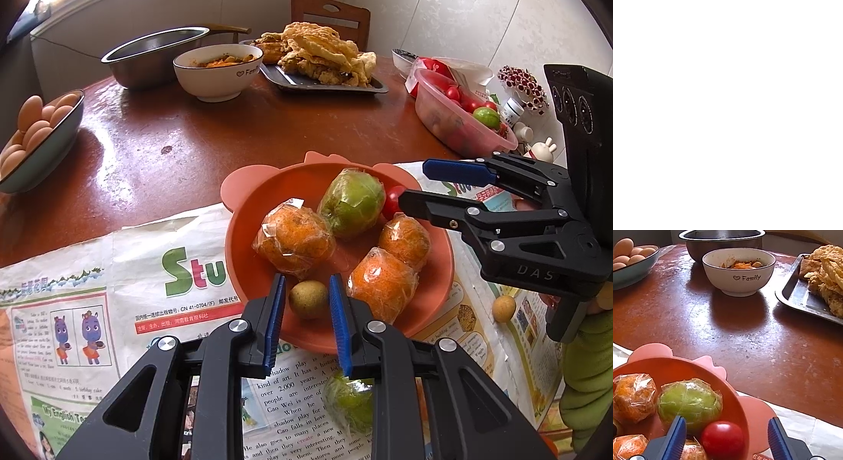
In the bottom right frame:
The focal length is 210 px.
the red tomato near (x=723, y=439) how wide
[m] Round it. Reply in plain English. -> About 0.03 metres, judging by the image.
What's the distance to the red tomato near (x=723, y=439) from the camera position in m? Round it. Reply in plain English. -> Roughly 0.13 metres.
